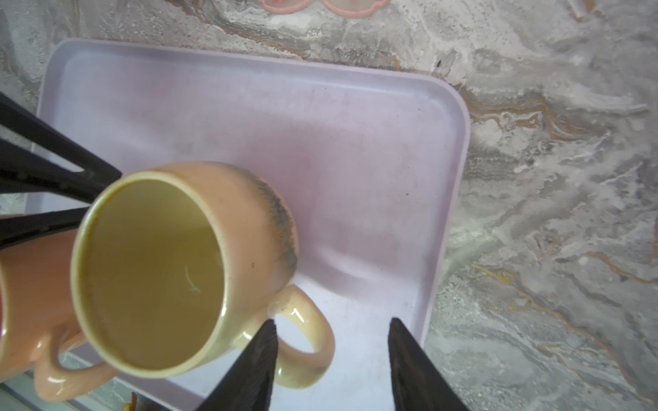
Q1. Looking at this photo, what's the depth of point (229,341) (centimetres)? Roughly is fine. Digits only.
A1. 10

Q2. What's the spatial distance between point (229,341) and point (524,174) (centimetres)? Roughly is fine. Digits only.
A2. 19

Q3. What's the camera depth reading for point (455,326) (centimetres)? Roughly is fine. Digits only.
A3. 16

Q4. Farther one, point (406,358) or point (561,191)?
A4. point (561,191)

Q5. How far is point (445,194) from where the picture was taken (centimetres)? Roughly is fine. Digits only.
A5. 15

